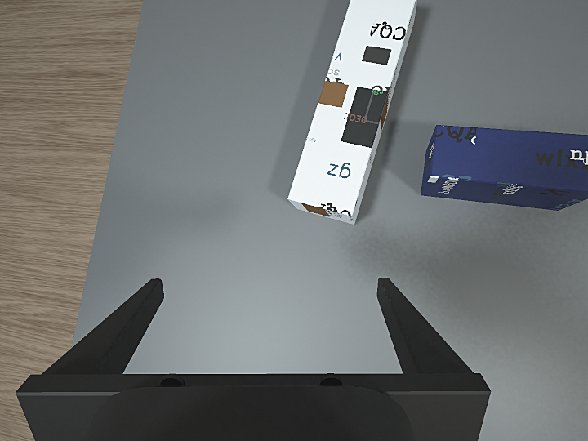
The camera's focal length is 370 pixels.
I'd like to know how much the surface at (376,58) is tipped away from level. Approx. 0 deg.
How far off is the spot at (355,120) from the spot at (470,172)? Approx. 0.09m.
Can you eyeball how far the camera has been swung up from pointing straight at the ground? Approx. 16 deg.
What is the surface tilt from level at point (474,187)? Approx. 90 deg.
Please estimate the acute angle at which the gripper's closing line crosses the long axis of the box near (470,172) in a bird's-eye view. Approx. 10 deg.
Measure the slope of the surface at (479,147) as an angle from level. Approx. 0 deg.
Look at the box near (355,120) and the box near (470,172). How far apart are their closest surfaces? Approx. 0.04m.
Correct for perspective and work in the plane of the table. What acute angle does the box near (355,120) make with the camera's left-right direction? Approx. 72 deg.
